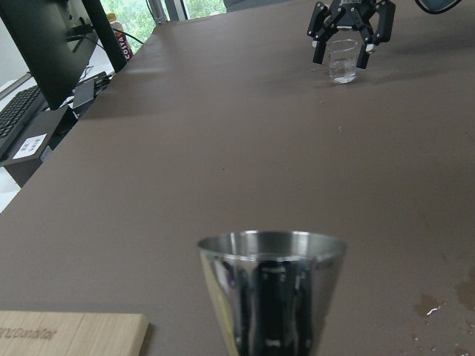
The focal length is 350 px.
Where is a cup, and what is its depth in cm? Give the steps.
Location: (344, 51)
Edges: (329, 61), (356, 61)
Size in pixels = 356 - 329 = 27 px
Physical size ≈ 4.7 cm
Distance from the camera = focal length × physical size / size in pixels = 350 × 4.7 / 27 = 60.9 cm
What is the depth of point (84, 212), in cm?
48.5
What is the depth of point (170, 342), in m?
0.32
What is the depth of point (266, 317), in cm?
13.1
